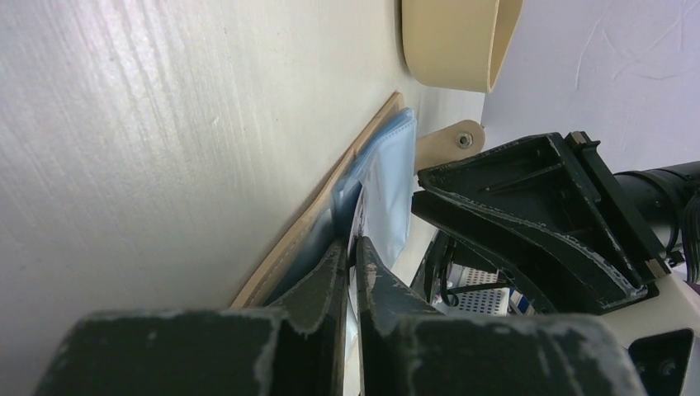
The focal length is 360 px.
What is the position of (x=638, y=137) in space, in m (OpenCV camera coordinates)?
(0.468, -0.103, 0.585)

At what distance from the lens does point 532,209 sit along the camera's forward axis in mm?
202

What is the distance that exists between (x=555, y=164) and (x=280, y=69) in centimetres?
17.3

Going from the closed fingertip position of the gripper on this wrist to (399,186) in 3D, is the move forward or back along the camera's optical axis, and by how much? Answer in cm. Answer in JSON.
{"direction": "forward", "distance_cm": 5.2}

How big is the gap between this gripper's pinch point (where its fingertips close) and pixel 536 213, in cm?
11.7

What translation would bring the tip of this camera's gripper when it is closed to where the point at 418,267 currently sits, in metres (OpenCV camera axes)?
(0.062, 0.048, 0.196)

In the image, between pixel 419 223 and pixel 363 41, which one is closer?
pixel 363 41

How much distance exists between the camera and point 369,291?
0.087 m

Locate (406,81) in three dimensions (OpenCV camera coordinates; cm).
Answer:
(2.8, -6.5, 19.6)

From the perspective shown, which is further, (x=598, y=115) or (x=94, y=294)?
(x=598, y=115)

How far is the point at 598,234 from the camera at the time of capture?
0.183 meters

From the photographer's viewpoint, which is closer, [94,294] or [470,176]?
[94,294]

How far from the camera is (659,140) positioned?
574mm

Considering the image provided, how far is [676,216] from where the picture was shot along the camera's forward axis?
0.664 ft

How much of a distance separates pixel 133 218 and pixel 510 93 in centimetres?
67.9

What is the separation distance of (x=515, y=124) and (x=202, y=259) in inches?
26.81

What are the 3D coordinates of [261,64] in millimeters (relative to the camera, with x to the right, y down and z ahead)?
(-24, -34, 89)

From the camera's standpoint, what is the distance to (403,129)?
0.185 m

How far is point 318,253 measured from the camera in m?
0.134

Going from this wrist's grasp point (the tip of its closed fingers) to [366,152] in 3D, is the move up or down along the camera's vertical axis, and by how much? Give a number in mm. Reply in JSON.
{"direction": "up", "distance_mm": 39}

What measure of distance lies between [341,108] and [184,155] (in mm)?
71

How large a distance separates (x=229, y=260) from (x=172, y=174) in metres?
0.030

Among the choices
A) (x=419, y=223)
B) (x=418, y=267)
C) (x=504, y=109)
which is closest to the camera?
(x=419, y=223)

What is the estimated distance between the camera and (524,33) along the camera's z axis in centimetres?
57.8

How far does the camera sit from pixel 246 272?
3.95 inches

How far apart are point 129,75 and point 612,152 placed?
0.735m

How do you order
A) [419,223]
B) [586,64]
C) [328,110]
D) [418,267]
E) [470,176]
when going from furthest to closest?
[586,64] > [418,267] > [419,223] > [470,176] > [328,110]
